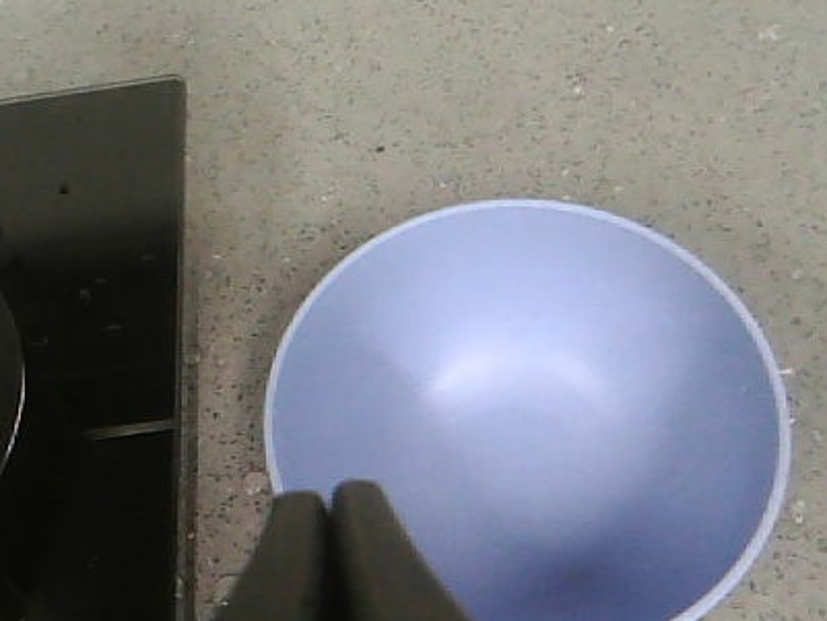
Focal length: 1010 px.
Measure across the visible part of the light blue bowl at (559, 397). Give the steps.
Actual size ≈ 14.9 cm
Edges: (340, 264), (747, 567)
Size in pixels = √((747 − 340)² + (567 − 264)²) = 507 px
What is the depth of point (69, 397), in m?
0.40
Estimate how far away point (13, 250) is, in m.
0.45
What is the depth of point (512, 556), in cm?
33.5
